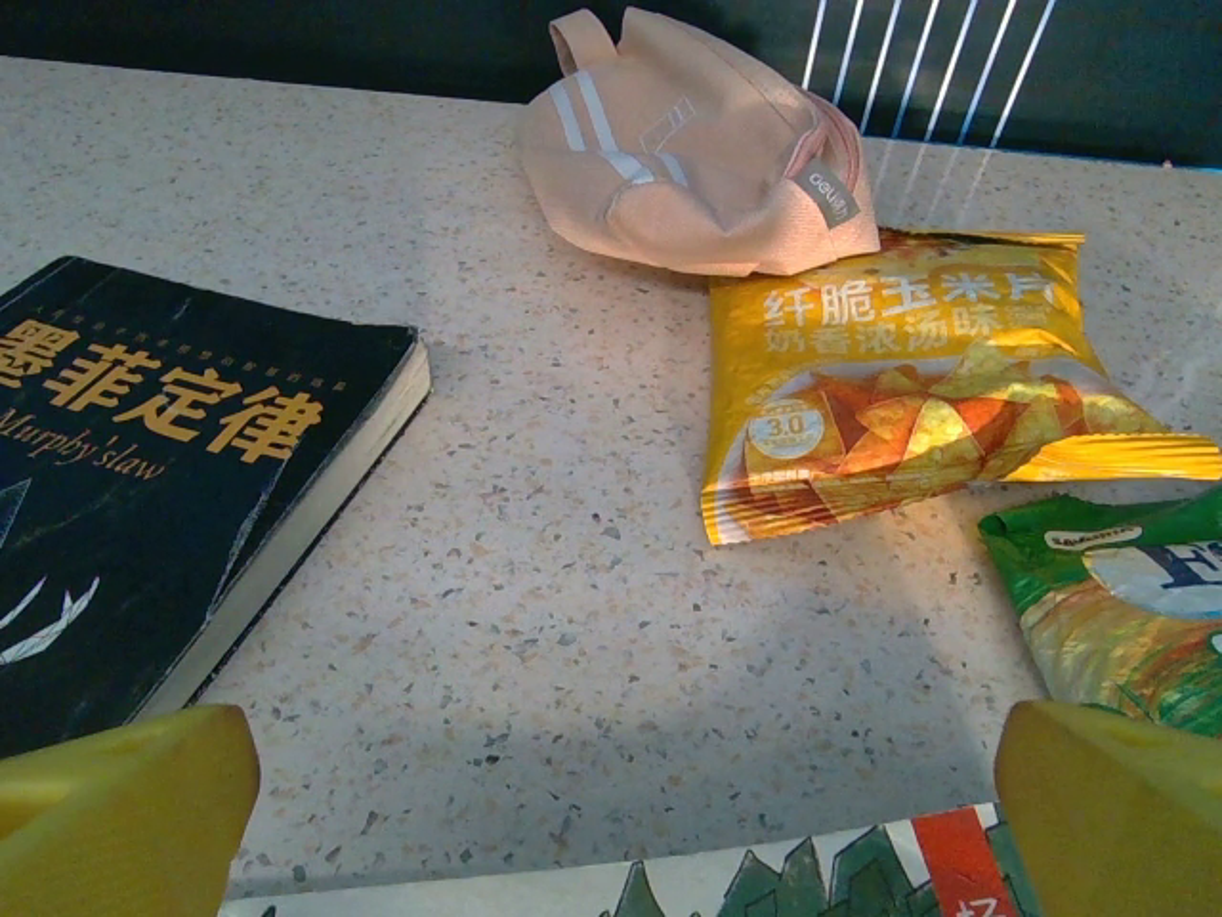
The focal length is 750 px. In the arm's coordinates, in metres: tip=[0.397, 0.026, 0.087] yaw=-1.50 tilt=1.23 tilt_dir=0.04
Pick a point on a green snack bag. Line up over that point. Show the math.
Green snack bag: pixel (1117, 612)
Going straight down, the gripper lands at: (601, 907)
Gap right in the picture ≈ 0.120 m
Gap up in the picture ≈ 0.056 m
Picture right, in the arm's axes = (cos(yaw), sin(yaw)) = (cos(-1.50), sin(-1.50)) = (0.071, -0.997)
Picture up, in the arm's axes = (-sin(yaw), cos(yaw)) = (0.997, 0.071)
Move = gap right × picture right + gap up × picture up = 0.120 × (0.071, -0.997) + 0.056 × (0.997, 0.071) = (0.064, -0.116) m
New position = tip + move = (0.397, 0.026) + (0.064, -0.116) = (0.461, -0.090) m
Length of the move = √(0.064² + (-0.116)²) = 0.132 m
Lined up before the move (within 0.02 m)? 0.132 ≥ 0.02, so no
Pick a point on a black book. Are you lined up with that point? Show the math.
Black book: pixel (172, 459)
Going straight down, the gripper lands at: (601, 907)
Gap right in the picture ≈ -0.114 m
Gap up in the picture ≈ 0.097 m
Picture right, in the arm's axes = (cos(yaw), sin(yaw)) = (cos(-1.50), sin(-1.50)) = (0.071, -0.997)
Picture up, in the arm's axes = (-sin(yaw), cos(yaw)) = (0.997, 0.071)
Move = gap right × picture right + gap up × picture up = -0.114 × (0.071, -0.997) + 0.097 × (0.997, 0.071) = (0.089, 0.121) m
New position = tip + move = (0.397, 0.026) + (0.089, 0.121) = (0.486, 0.147) m
Length of the move = √(0.089² + 0.121²) = 0.150 m
Lined up (within 0.02 m)? 0.150 ≥ 0.02, so no
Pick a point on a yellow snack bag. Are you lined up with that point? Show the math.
Yellow snack bag: pixel (917, 383)
Going straight down, the gripper lands at: (601, 907)
Gap right in the picture ≈ 0.088 m
Gap up in the picture ≈ 0.126 m
Picture right, in the arm's axes = (cos(yaw), sin(yaw)) = (cos(-1.50), sin(-1.50)) = (0.071, -0.997)
Picture up, in the arm's axes = (-sin(yaw), cos(yaw)) = (0.997, 0.071)
Move = gap right × picture right + gap up × picture up = 0.088 × (0.071, -0.997) + 0.126 × (0.997, 0.071) = (0.132, -0.079) m
New position = tip + move = (0.397, 0.026) + (0.132, -0.079) = (0.529, -0.053) m
Length of the move = √(0.132² + (-0.079)²) = 0.154 m
Lined up (within 0.02 m)? 0.154 ≥ 0.02, so no
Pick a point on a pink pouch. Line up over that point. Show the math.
Pink pouch: pixel (697, 144)
Going straight down, the gripper lands at: (601, 907)
Gap right in the picture ≈ 0.034 m
Gap up in the picture ≈ 0.247 m
Picture right, in the arm's axes = (cos(yaw), sin(yaw)) = (cos(-1.50), sin(-1.50)) = (0.071, -0.997)
Picture up, in the arm's axes = (-sin(yaw), cos(yaw)) = (0.997, 0.071)
Move = gap right × picture right + gap up × picture up = 0.034 × (0.071, -0.997) + 0.247 × (0.997, 0.071) = (0.249, -0.016) m
New position = tip + move = (0.397, 0.026) + (0.249, -0.016) = (0.646, 0.010) m
Length of the move = √(0.249² + (-0.016)²) = 0.250 m
Lined up before the move (within 0.02 m)? 0.250 ≥ 0.02, so no
